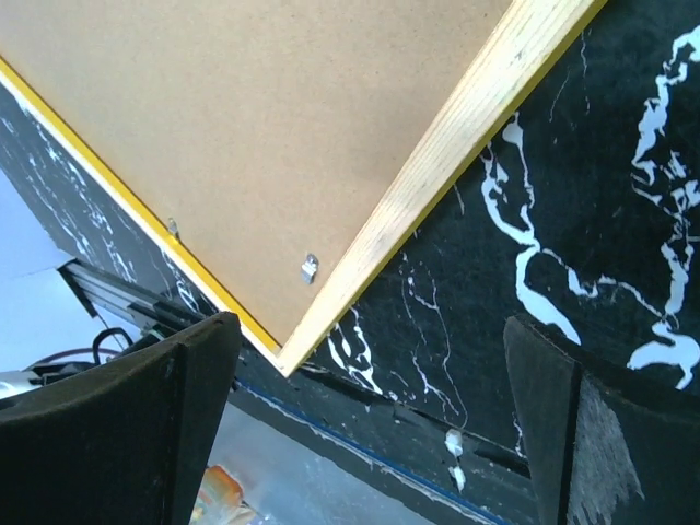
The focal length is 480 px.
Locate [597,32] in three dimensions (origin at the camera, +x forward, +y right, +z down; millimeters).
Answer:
(116, 64, -59)

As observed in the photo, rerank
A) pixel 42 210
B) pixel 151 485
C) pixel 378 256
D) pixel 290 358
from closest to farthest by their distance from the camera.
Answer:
pixel 151 485
pixel 378 256
pixel 290 358
pixel 42 210

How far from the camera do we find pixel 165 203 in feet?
1.104

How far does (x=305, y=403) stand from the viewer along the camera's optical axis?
41.9cm

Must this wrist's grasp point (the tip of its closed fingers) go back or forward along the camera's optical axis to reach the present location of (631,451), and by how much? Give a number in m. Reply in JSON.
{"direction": "back", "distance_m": 0.080}

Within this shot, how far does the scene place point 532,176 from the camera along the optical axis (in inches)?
5.94

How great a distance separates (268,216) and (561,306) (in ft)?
0.516

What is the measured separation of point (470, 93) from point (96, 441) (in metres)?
0.130

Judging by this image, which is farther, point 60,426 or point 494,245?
point 494,245

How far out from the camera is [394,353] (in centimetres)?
27.0

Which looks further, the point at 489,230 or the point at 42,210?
the point at 42,210

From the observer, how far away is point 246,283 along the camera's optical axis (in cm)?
32.2

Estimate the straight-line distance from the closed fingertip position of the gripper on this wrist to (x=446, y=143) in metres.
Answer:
0.066

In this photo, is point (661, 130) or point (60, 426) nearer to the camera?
point (60, 426)

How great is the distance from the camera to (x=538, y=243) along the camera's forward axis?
0.535 feet

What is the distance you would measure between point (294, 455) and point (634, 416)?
0.500 m

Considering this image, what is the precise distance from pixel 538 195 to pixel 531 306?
0.165 ft

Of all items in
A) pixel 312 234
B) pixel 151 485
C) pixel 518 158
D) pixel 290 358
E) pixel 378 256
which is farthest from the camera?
pixel 290 358

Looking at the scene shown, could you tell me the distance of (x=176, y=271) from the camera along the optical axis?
1.420 ft

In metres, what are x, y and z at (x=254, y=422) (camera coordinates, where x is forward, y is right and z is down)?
(0.558, -0.109, 0.185)

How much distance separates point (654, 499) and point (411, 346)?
190 millimetres

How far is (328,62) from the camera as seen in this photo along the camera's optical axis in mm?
175

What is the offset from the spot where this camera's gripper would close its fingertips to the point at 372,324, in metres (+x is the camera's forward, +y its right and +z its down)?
(0.118, 0.007, 0.016)

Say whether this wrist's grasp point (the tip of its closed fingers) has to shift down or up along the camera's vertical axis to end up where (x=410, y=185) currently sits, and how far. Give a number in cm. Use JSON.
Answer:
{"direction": "up", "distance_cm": 4.8}

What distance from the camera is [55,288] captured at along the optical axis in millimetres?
760

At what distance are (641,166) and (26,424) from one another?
0.147m

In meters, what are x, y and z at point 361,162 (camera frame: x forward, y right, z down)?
(0.191, 0.005, -0.040)
